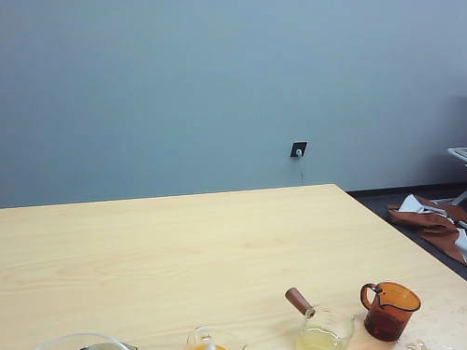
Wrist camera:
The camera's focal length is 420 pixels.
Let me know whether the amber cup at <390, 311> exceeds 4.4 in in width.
no

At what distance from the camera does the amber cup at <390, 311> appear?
557 mm

